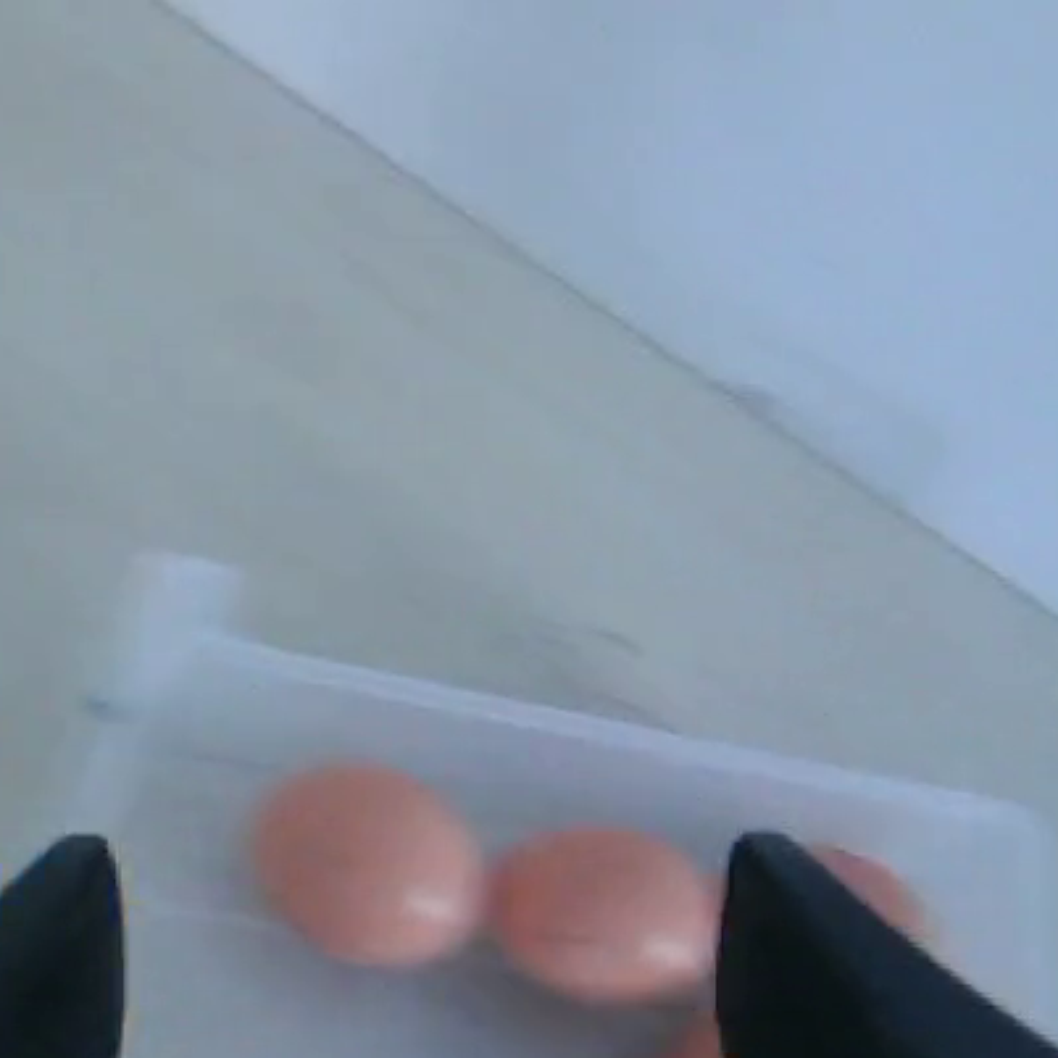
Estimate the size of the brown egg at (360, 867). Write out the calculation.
Actual size ≈ 5.5 cm
Edge pixels: (256, 867), (482, 867)
Size in the image = 482 - 256 = 226 px
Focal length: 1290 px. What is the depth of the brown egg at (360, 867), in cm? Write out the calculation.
Distance = focal length · actual size / size in the image = 1290 · 5.5 / 226 = 31.4 cm
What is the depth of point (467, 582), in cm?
40.0
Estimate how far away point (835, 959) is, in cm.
9.4
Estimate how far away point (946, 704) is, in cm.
42.7
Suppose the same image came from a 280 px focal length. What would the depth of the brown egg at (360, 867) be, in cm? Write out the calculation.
Distance = focal length · actual size / size in the image = 280 · 5.5 / 226 = 6.8 cm
